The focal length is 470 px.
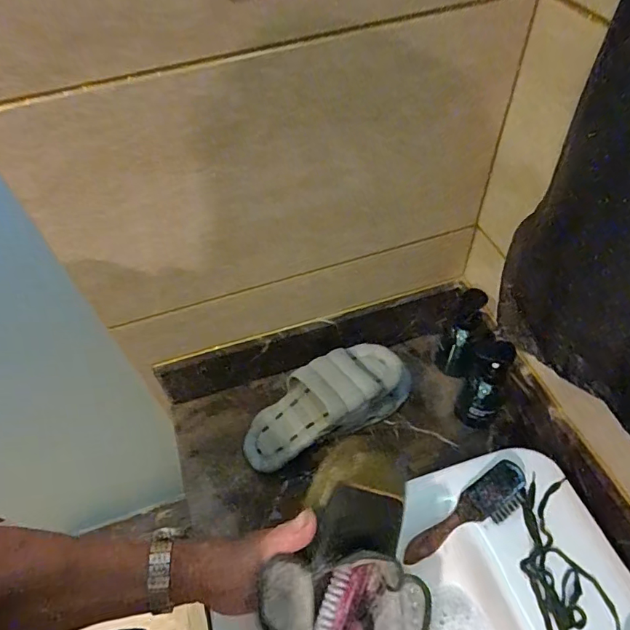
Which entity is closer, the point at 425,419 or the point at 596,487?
the point at 596,487

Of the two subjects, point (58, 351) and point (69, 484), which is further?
point (69, 484)

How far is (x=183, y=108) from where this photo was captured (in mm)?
502

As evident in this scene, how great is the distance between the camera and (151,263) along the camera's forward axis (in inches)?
23.80

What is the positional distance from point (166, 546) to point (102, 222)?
35.5cm

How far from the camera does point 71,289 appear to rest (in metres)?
0.602

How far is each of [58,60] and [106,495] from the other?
676 millimetres

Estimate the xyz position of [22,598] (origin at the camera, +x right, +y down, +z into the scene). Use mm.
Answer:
(-230, 223, 371)

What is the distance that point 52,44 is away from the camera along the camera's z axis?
0.414 metres

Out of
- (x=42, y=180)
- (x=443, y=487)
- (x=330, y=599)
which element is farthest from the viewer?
(x=443, y=487)

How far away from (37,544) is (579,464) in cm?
64.0

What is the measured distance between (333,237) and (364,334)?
0.792 ft

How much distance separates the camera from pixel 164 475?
2.709 ft

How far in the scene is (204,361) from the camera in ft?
2.523

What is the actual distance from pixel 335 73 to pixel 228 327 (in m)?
0.393

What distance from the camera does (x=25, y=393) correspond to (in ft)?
2.341

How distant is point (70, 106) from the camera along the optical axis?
447 mm

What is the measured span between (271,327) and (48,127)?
417 millimetres

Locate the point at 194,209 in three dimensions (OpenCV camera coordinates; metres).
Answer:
(-0.152, -0.134, 0.596)

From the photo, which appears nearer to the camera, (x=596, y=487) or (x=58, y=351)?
(x=596, y=487)

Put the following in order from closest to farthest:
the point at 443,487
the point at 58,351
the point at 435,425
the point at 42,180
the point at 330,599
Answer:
the point at 330,599 < the point at 42,180 < the point at 443,487 < the point at 58,351 < the point at 435,425

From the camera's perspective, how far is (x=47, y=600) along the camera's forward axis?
1.239 ft

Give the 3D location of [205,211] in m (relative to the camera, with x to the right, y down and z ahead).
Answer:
(-0.140, -0.133, 0.603)
